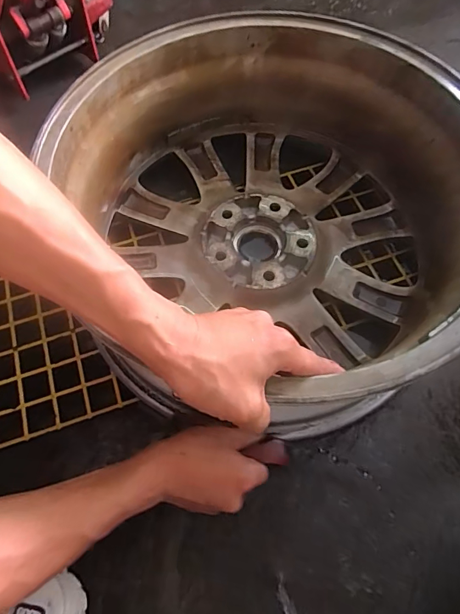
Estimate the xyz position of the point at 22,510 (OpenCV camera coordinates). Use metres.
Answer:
(-0.155, 0.150, 0.322)

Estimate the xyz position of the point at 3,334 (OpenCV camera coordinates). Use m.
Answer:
(-0.303, 0.034, 0.555)

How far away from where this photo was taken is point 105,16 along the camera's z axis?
0.781m

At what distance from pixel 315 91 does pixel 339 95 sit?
0.033 metres

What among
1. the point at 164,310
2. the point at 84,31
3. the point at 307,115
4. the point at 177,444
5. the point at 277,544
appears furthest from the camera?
the point at 84,31

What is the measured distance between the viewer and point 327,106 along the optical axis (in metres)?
0.591

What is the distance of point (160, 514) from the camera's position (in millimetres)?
478

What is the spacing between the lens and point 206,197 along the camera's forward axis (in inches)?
24.47

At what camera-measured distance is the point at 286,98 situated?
0.597 meters

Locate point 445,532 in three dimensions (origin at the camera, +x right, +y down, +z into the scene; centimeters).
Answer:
(22.3, 23.2, 48.3)

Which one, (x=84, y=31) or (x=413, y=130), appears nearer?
(x=413, y=130)

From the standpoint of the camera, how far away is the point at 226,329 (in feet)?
1.009

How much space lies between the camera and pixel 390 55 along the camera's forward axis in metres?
0.511

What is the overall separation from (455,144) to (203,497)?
0.466 metres

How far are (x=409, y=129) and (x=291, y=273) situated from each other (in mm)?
233

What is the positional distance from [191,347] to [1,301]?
0.401 metres

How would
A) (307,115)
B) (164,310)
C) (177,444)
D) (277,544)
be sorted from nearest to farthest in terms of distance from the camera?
(164,310), (177,444), (277,544), (307,115)

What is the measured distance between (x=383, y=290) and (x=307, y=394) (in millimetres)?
283

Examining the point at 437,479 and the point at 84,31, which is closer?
the point at 437,479

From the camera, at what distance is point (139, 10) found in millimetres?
887

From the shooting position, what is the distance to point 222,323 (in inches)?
12.25

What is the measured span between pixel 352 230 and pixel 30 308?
1.497 ft

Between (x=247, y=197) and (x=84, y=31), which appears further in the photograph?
(x=84, y=31)
